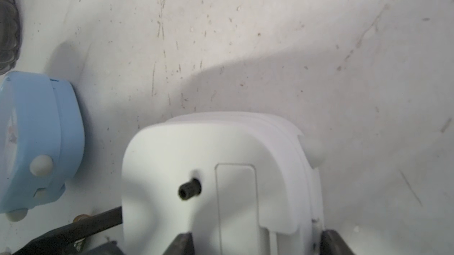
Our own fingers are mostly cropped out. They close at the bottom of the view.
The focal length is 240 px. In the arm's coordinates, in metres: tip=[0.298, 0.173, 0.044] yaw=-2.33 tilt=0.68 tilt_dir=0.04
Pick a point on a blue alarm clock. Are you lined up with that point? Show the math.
Blue alarm clock: at (32, 143)
Spot straight below the gripper: (256, 244)
Error right in the picture ≈ -0.169 m
Error up in the picture ≈ 0.026 m
Picture right, in the arm's axes = (cos(yaw), sin(yaw)) = (cos(-2.33), sin(-2.33)) = (-0.688, -0.725)
Picture up, in the arm's axes = (-sin(yaw), cos(yaw)) = (0.725, -0.688)
Move = error right * picture right + error up * picture up = -0.169 * (-0.688, -0.725) + 0.026 * (0.725, -0.688) = (0.135, 0.105) m
Goal = tip + move = (0.298, 0.173) + (0.135, 0.105) = (0.433, 0.278) m
Length of the move = sqrt(0.135^2 + 0.105^2) = 0.171 m
Lined up (within 0.02 m)? 0.171 >= 0.02, so no
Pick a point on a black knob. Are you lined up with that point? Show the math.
Black knob: at (189, 189)
Spot straight below the gripper: (256, 244)
Error right in the picture ≈ -0.019 m
Error up in the picture ≈ 0.022 m
Picture right, in the arm's axes = (cos(yaw), sin(yaw)) = (cos(-2.33), sin(-2.33)) = (-0.688, -0.725)
Picture up, in the arm's axes = (-sin(yaw), cos(yaw)) = (0.725, -0.688)
Move = error right * picture right + error up * picture up = -0.019 * (-0.688, -0.725) + 0.022 * (0.725, -0.688) = (0.029, -0.001) m
Goal = tip + move = (0.298, 0.173) + (0.029, -0.001) = (0.327, 0.172) m
Length of the move = sqrt(0.029^2 + (-0.001)^2) = 0.029 m
Lined up (within 0.02 m)? 0.029 >= 0.02, so no
